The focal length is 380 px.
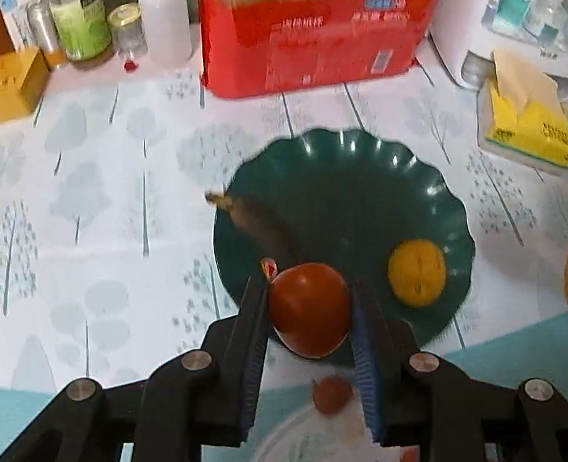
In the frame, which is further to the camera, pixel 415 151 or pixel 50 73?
pixel 50 73

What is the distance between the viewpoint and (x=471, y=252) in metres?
0.331

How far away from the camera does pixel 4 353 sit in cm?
28.5

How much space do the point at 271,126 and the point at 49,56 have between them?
35.8 cm

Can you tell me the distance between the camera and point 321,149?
389 millimetres

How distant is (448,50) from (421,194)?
24.2 cm

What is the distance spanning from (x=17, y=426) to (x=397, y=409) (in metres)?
0.356

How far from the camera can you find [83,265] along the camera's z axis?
0.335 meters

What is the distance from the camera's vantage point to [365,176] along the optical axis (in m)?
0.388

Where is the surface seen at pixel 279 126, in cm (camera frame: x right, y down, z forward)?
(-0.6, -11.9, 42.7)

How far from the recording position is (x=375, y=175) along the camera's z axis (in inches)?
15.28

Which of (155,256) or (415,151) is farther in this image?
(415,151)

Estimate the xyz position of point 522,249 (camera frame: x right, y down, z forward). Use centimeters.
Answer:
(26.0, 2.6, 36.4)

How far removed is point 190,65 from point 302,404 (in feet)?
1.406

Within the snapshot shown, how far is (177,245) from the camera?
0.352 meters

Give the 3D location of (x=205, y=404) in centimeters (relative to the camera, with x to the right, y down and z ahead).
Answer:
(-1.7, 3.7, 7.4)

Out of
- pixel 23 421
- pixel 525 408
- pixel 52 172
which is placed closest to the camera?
pixel 525 408

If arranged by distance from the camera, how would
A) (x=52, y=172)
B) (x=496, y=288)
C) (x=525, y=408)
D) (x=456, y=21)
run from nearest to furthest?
1. (x=525, y=408)
2. (x=496, y=288)
3. (x=52, y=172)
4. (x=456, y=21)

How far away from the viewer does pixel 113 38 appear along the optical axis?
452 millimetres

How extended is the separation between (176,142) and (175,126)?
0.025 meters

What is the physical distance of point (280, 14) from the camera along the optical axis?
32.6 cm

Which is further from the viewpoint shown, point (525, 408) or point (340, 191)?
point (340, 191)

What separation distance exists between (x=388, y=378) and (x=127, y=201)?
0.351 m
